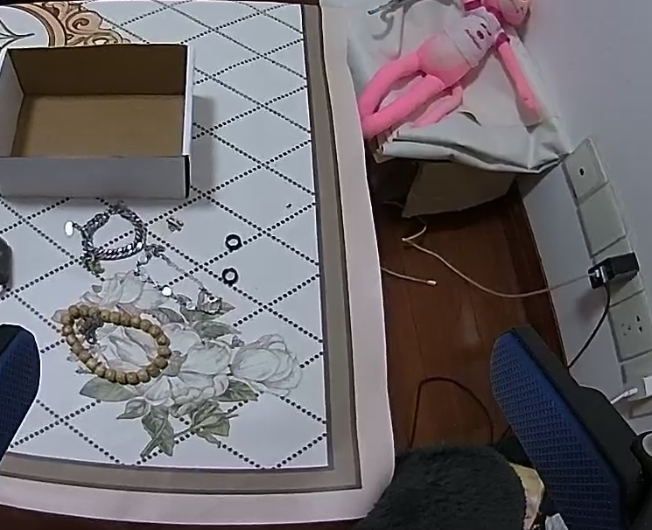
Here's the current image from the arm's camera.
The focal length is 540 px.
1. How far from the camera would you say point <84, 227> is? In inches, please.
16.8 in
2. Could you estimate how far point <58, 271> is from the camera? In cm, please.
41.2 cm
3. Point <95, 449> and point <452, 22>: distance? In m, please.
0.865 m
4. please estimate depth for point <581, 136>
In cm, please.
80.0 cm
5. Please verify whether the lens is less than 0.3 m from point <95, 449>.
no
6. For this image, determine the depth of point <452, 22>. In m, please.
0.879 m
